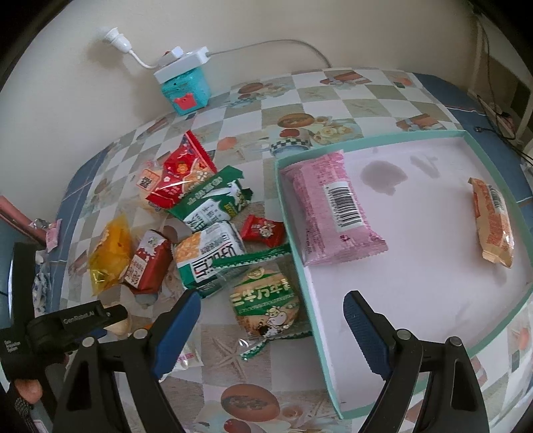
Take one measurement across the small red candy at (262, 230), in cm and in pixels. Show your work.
Physical size ~ 2.1 cm
Endpoints: (260, 241), (266, 219)
Apparent size = sqrt((266 - 260)**2 + (241 - 219)**2) = 23 px
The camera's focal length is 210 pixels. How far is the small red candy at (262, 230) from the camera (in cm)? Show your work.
Depth = focal length * physical size / apparent size = 210 * 2.1 / 23 = 19.2 cm
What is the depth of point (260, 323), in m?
0.134
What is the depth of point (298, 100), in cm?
28.6
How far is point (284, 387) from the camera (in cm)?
13.5
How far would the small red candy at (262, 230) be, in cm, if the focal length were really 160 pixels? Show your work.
Depth = focal length * physical size / apparent size = 160 * 2.1 / 23 = 14.6 cm
